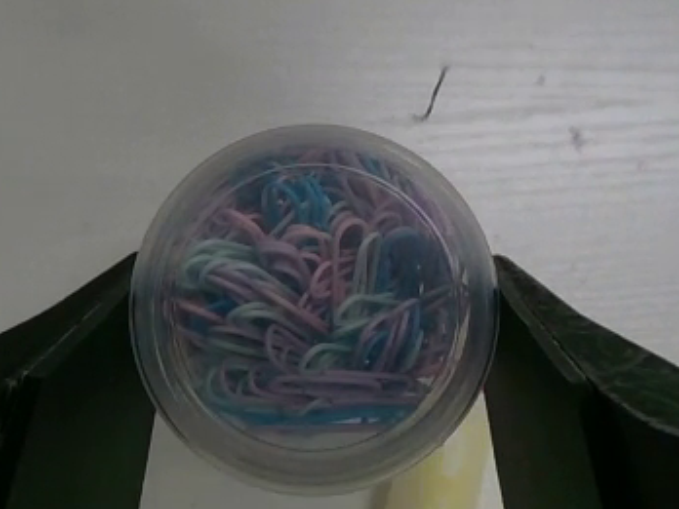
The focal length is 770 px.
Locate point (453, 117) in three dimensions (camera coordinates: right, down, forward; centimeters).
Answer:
(3.3, -3.9, 21.7)

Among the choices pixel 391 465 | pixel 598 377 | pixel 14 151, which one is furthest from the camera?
pixel 14 151

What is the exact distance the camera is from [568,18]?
21.7cm

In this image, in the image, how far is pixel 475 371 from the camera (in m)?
0.132

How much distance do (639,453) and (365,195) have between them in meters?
0.076

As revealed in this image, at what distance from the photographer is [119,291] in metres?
0.121

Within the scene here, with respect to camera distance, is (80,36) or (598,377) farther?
(80,36)

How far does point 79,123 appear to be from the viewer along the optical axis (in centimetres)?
21.6

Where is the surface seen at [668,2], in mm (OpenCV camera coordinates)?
(97, -74, 218)

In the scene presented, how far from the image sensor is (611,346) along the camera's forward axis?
0.315 ft

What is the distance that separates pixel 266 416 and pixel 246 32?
0.126 metres

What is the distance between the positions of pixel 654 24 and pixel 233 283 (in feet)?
0.516

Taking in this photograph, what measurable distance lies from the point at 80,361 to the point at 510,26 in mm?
164

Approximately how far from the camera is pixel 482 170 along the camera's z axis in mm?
217

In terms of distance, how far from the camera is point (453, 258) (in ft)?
0.436

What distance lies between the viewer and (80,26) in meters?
0.216

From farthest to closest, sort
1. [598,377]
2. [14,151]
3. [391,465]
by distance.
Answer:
1. [14,151]
2. [391,465]
3. [598,377]

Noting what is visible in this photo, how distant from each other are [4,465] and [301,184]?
7.0cm

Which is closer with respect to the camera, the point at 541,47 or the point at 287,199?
the point at 287,199

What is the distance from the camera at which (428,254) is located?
0.435ft

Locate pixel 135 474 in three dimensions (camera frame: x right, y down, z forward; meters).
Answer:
(-0.033, 0.036, 0.128)

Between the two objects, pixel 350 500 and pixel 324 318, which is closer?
pixel 324 318

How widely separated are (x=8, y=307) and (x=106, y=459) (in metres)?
0.120
